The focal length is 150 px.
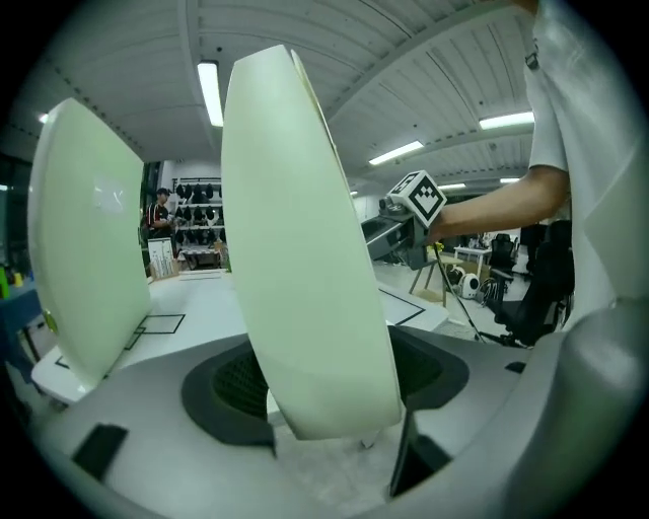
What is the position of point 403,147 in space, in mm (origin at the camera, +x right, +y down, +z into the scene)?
(1310, -1864, 2139)

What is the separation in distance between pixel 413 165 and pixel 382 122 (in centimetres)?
196.5

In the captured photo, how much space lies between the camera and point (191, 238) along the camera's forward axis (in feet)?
7.566

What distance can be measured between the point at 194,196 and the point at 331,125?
274.0cm

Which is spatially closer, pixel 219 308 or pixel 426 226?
pixel 426 226

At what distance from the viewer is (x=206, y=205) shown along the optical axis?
7.614 feet

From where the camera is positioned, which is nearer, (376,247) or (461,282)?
(376,247)

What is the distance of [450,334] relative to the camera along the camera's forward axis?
123.2cm

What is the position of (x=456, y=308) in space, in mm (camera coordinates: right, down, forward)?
(1797, 731, 1675)

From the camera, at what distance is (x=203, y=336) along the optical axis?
192mm

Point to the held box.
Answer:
[303, 253]

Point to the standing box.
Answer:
[87,243]

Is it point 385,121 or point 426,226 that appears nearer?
point 426,226

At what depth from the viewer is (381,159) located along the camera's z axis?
269.5cm

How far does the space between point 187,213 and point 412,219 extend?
338.3 centimetres

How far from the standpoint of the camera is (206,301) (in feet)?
0.973

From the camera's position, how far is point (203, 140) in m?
2.216

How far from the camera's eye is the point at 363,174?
4075 millimetres

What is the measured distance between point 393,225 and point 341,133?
10.683 ft
